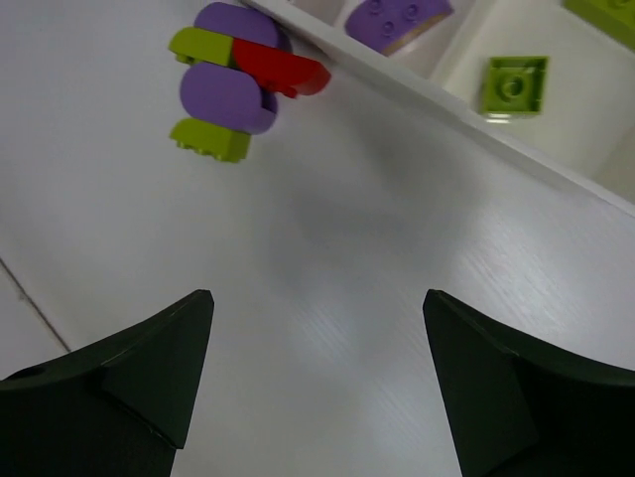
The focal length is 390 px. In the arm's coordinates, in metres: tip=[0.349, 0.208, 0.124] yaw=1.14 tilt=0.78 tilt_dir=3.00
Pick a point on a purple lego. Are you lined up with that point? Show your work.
Purple lego: pixel (223, 96)
Spot straight below the gripper: (372, 251)
Gap right in the image ≈ -0.096 m
Gap up in the image ≈ 0.109 m
Image right, in the arm's axes = (cos(yaw), sin(yaw)) = (cos(1.14), sin(1.14)) = (0.418, 0.909)
Image up, in the arm's axes = (-sin(yaw), cos(yaw)) = (-0.909, 0.418)
Move = gap right * image right + gap up * image up = -0.096 * (0.418, 0.909) + 0.109 * (-0.909, 0.418) = (-0.139, -0.042) m
New position = tip + move = (0.349, 0.208) + (-0.139, -0.042) = (0.210, 0.166) m
Distance to move = sqrt((-0.139)^2 + (-0.042)^2) = 0.145 m
Lined up (within 0.02 m)? 0.145 >= 0.02, so no
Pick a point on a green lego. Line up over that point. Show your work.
Green lego: pixel (514, 79)
Spot straight below the gripper: (372, 251)
Gap right in the image ≈ 0.088 m
Gap up in the image ≈ 0.109 m
Image right, in the arm's axes = (cos(yaw), sin(yaw)) = (cos(1.14), sin(1.14)) = (0.418, 0.909)
Image up, in the arm's axes = (-sin(yaw), cos(yaw)) = (-0.909, 0.418)
Move = gap right * image right + gap up * image up = 0.088 * (0.418, 0.909) + 0.109 * (-0.909, 0.418) = (-0.062, 0.126) m
New position = tip + move = (0.349, 0.208) + (-0.062, 0.126) = (0.287, 0.334) m
Distance to move = sqrt((-0.062)^2 + 0.126^2) = 0.140 m
Lined up already (within 0.02 m)? 0.140 >= 0.02, so no
